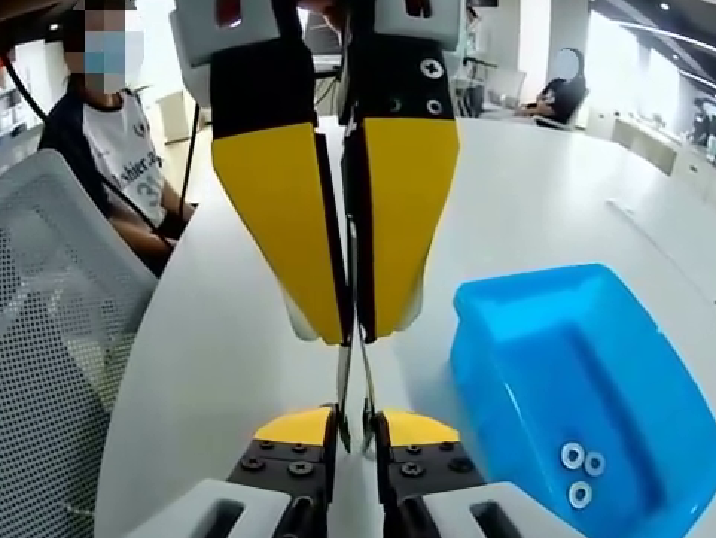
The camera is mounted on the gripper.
How far away from the viewer does the surface at (258, 331) sit? Say it as you would aloud. Twenty centimetres.
How far away from the viewer does the surface at (274, 413) sit? Say it as you would aloud. Fifteen centimetres.
How far away from the viewer does the surface at (417, 197) sit? Say it as you would aloud. Six centimetres.
How far away from the viewer does the surface at (352, 327) sit? Say it as you would aloud. Seven centimetres.
How far away from the viewer does the surface at (532, 340) sit? Say it as you would aloud. Eighteen centimetres.
How far away from the viewer does the surface at (145, 443) sit? Say it as you would aloud. Thirteen centimetres.
depth from camera for the surface at (171, 497)
Say it as you would aloud. Eleven centimetres.
Compute the norm of the vector from the surface at (532, 340) to the surface at (352, 327). Say it as you would aloud. Sixteen centimetres.
